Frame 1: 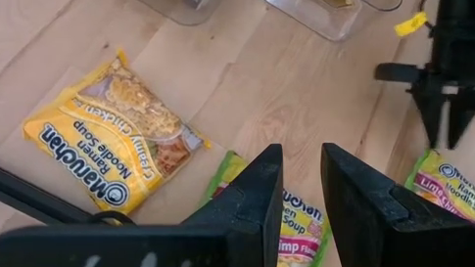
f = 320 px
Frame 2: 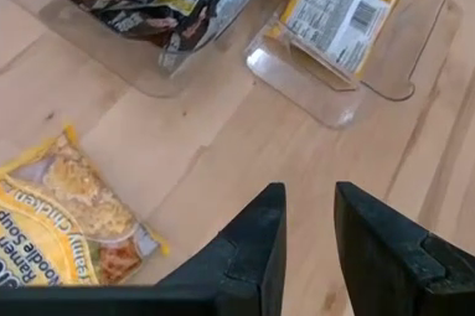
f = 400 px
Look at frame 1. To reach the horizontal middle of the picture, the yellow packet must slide right.
